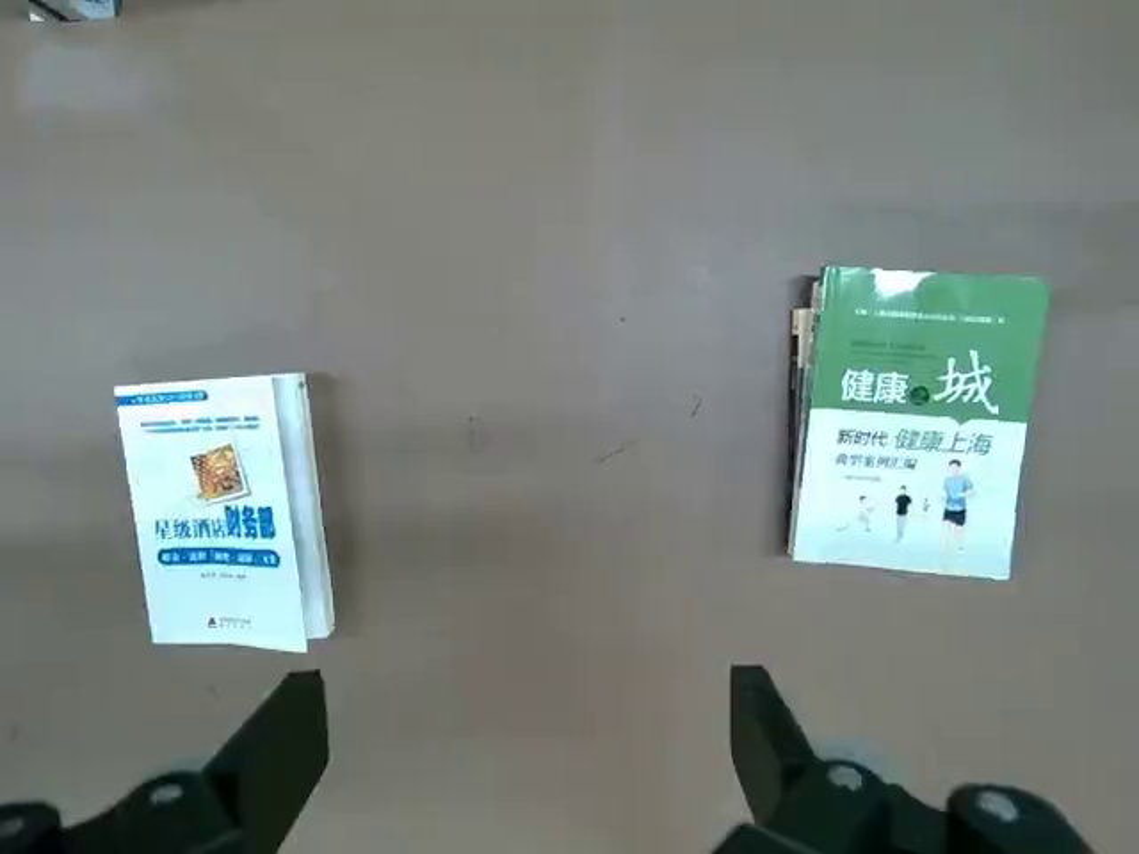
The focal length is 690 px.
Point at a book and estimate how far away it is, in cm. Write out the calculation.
Pixel: (219, 452)
Endpoints: (210, 379), (241, 644)
Apparent size = sqrt((241 - 210)^2 + (644 - 379)^2) = 267 px
True size ≈ 23.3 cm
Depth = focal length * true size / apparent size = 690 * 23.3 / 267 = 60.2 cm
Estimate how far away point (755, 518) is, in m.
0.60
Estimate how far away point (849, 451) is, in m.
0.55
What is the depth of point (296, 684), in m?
0.13
